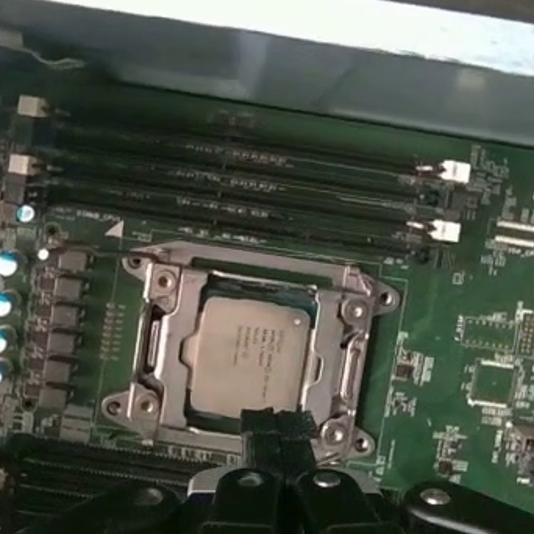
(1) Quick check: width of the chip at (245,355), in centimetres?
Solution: 4.4 centimetres
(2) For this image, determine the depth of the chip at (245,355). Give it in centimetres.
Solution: 22.6 centimetres
